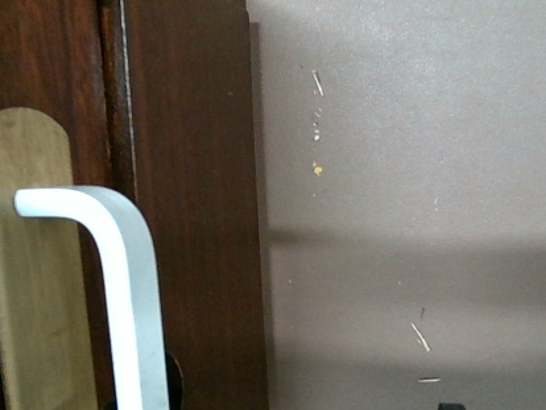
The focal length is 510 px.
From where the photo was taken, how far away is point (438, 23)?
0.778 feet

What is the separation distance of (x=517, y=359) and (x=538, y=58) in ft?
0.473

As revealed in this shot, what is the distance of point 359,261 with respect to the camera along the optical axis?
0.871ft

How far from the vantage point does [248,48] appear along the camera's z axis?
267mm

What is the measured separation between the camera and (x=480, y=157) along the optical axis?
0.237 metres

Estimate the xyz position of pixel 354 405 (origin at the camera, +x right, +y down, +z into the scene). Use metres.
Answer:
(0.045, 0.111, 0.276)

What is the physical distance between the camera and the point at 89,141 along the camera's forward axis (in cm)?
16.6

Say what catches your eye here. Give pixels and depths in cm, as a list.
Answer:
- handle (139,335): 13.2 cm

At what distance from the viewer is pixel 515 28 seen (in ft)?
0.738

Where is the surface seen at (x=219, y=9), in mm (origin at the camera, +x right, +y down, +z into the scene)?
(-24, -89, 238)

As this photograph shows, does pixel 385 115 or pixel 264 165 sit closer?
pixel 385 115

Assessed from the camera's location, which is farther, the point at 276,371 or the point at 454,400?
the point at 276,371

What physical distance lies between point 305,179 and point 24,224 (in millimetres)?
157

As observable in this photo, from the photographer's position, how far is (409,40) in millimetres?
243

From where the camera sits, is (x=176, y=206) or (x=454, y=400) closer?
(x=176, y=206)

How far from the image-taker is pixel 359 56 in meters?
0.253

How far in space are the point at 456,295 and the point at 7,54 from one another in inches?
8.35

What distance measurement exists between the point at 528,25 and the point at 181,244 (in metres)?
0.180
